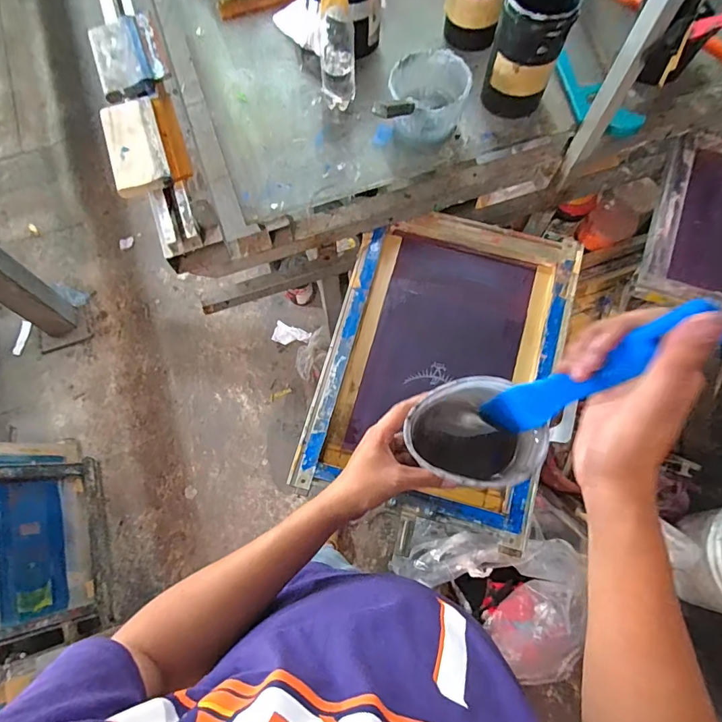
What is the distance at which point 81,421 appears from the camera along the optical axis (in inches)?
54.97

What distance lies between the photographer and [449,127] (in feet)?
2.472

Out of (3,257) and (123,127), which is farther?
(3,257)

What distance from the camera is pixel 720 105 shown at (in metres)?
0.843

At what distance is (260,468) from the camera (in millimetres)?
1377

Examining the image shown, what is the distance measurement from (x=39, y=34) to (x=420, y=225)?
6.686 ft

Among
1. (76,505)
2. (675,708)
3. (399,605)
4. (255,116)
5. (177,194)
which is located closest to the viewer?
(675,708)

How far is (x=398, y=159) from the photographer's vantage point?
2.552 feet

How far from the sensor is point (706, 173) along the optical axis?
2.898ft

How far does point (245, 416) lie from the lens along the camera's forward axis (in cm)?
143.9

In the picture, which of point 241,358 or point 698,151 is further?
point 241,358

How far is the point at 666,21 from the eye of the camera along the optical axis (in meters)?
0.604

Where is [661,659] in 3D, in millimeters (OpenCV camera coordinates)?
(188, 189, 260)

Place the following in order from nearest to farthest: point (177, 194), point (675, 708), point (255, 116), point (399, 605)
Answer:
point (675, 708)
point (399, 605)
point (177, 194)
point (255, 116)

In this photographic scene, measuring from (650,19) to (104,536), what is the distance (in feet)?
5.393

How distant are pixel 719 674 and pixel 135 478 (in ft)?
5.820

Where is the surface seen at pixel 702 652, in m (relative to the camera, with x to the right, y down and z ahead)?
(0.947, 0.816, 1.158)

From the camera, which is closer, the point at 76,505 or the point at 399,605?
the point at 399,605

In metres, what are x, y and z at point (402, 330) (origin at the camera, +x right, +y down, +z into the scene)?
(0.072, -0.048, 0.801)

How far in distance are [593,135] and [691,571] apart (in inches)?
40.95

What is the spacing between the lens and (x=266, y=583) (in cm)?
39.5

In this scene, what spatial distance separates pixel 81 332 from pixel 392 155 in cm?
129.4

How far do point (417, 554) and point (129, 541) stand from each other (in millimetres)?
885
